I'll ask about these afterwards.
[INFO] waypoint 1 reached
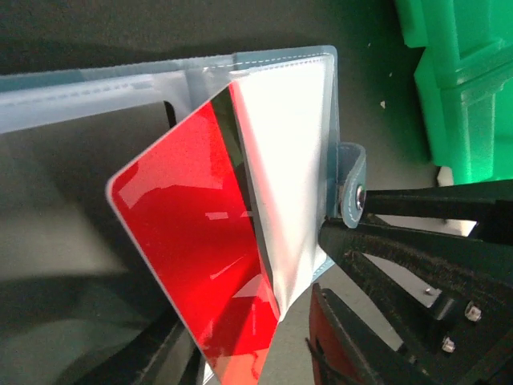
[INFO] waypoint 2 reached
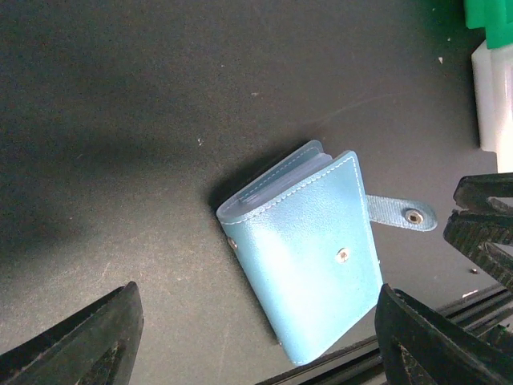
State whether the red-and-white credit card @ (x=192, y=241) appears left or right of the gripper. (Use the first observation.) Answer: Left
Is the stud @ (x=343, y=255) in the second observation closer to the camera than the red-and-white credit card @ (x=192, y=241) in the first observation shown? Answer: No
